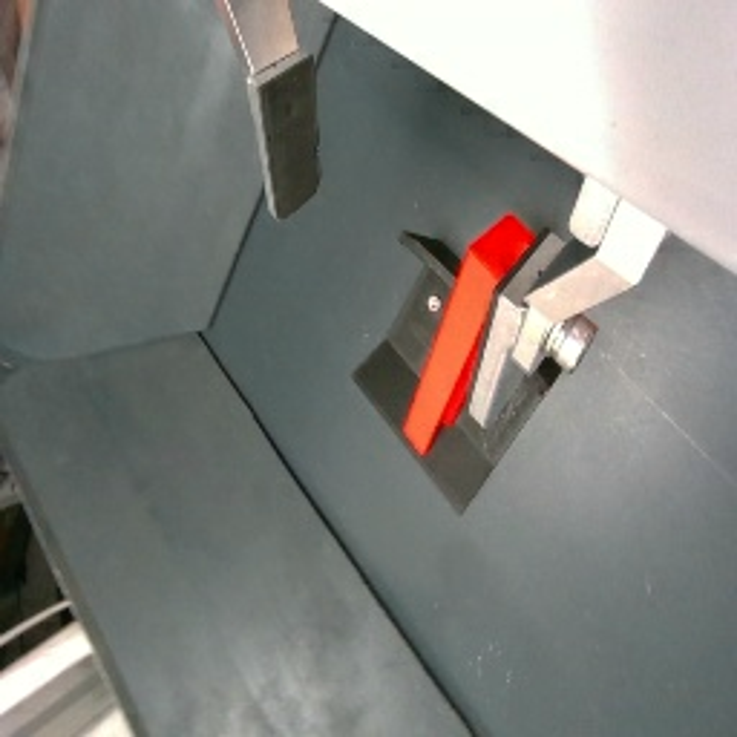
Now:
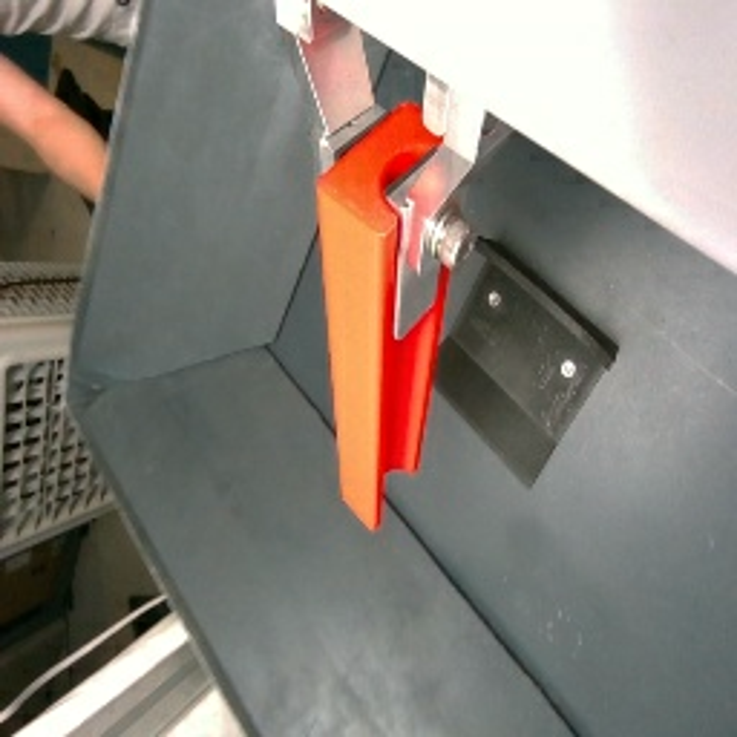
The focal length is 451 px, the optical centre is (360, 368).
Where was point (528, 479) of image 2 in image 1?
[459, 505]
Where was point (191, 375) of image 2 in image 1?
[115, 360]
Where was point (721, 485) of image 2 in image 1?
[660, 526]
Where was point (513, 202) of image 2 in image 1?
[459, 199]
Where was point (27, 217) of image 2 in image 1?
out of view
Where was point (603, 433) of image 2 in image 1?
[542, 459]
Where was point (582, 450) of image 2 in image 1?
[521, 476]
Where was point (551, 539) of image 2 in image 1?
[485, 568]
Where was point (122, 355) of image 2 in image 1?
[37, 332]
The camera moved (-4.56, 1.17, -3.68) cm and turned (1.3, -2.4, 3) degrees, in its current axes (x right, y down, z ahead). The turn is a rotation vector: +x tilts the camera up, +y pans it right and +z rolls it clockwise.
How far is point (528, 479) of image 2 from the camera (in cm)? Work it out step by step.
Same point in image 1: (459, 505)
Lens distortion: small, but non-square pixels can throw off triangulation
Depth ≈ 37.0 cm
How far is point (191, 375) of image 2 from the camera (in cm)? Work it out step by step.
Same point in image 1: (115, 360)
Lens distortion: small
Without the rotation = (115, 360) rotated by (-1.3, 2.4, -3) degrees = (139, 382)
Disparity in x = 139 - 191 = -52 px
Pixels from centre = 139 - 360 = -221 px
Depth = (focal length * move right - pixels from centre * move ahead) / disparity = (451 * (-4.56) - (-221) * (-3.68)) / (-52) = (-2056.56 - 813.28) / (-52) = -2869.84 / (-52) = 55.2 cm
